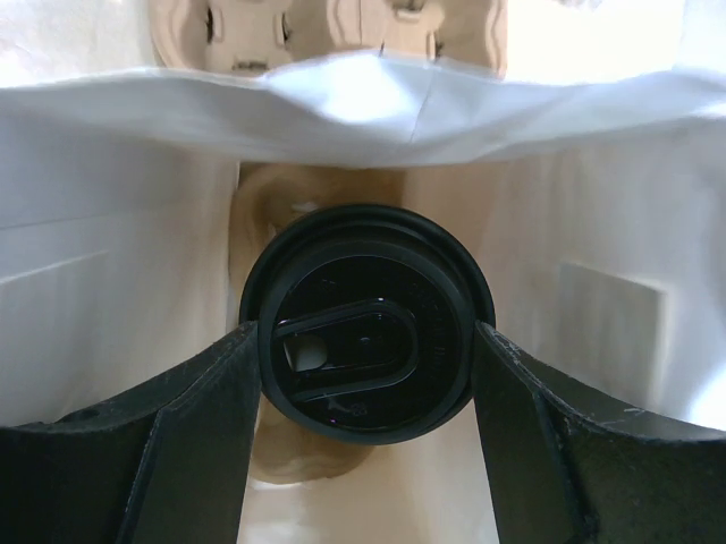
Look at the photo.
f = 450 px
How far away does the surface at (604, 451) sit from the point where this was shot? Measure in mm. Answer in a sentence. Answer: The distance from the camera to the surface at (604, 451) is 60 mm.
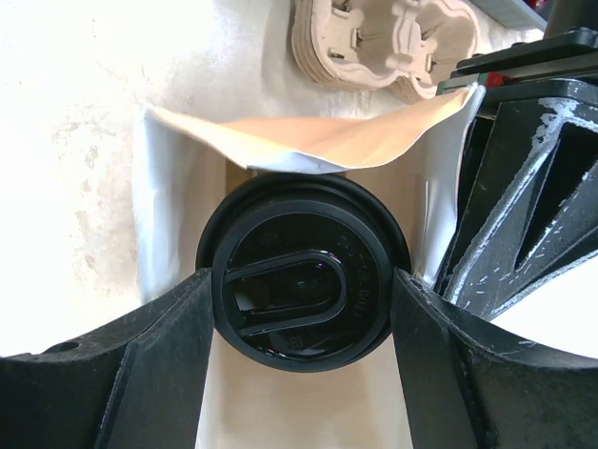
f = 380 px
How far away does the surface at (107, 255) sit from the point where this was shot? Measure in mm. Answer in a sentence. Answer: The distance from the camera to the surface at (107, 255) is 332 mm.
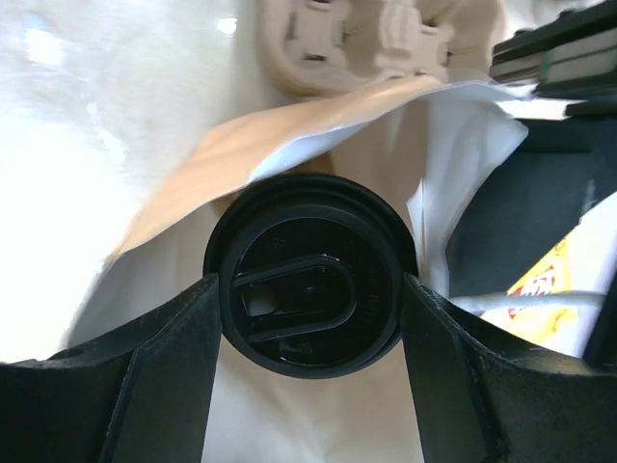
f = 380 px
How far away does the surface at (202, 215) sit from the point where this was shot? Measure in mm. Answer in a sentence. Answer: The distance from the camera to the surface at (202, 215) is 316 mm.
